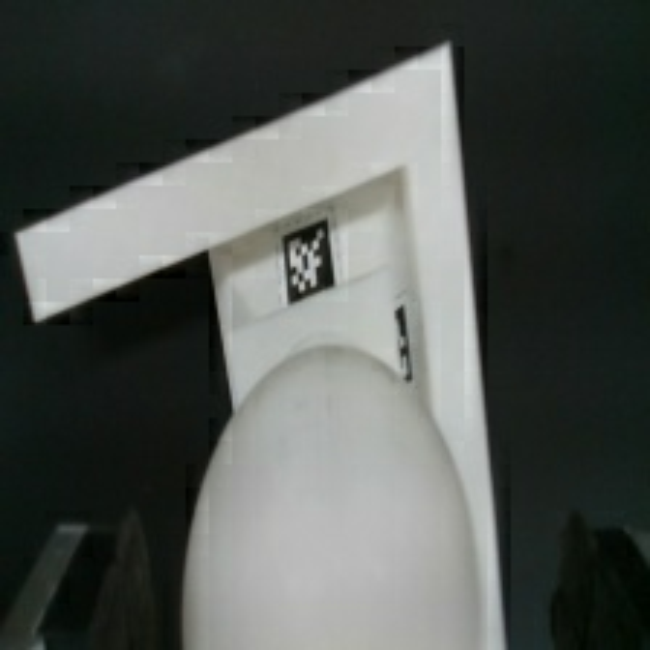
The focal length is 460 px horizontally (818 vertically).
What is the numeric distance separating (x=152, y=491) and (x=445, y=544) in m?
0.180

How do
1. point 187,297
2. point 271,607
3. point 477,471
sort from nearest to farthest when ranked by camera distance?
1. point 271,607
2. point 477,471
3. point 187,297

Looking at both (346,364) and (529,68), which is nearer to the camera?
(346,364)

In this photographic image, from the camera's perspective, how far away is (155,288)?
0.693 feet

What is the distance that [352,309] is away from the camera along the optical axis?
0.152m

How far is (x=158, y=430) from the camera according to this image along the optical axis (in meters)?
0.218

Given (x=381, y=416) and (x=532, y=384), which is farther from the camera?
(x=532, y=384)

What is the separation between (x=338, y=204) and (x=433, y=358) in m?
0.055

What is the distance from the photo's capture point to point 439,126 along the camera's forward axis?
0.178 metres

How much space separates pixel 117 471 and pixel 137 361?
3.3cm

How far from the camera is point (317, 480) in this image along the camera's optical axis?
75 millimetres

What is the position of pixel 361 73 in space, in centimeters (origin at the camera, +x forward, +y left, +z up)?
(20.2, -1.4, 6.1)

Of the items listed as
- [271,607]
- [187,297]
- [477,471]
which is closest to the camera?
[271,607]

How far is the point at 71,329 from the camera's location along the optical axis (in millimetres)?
212

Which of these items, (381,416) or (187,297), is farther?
(187,297)

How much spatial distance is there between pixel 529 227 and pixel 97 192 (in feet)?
0.643

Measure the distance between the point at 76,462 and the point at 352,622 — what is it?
0.195 metres

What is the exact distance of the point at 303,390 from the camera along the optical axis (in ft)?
0.275

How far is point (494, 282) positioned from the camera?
0.213m

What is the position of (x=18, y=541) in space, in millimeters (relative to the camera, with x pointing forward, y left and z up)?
(223, 151, -61)

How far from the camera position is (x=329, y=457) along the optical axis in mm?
76

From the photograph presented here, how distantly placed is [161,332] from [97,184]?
0.151ft

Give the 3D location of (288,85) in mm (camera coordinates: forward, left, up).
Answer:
(202, 18, 58)
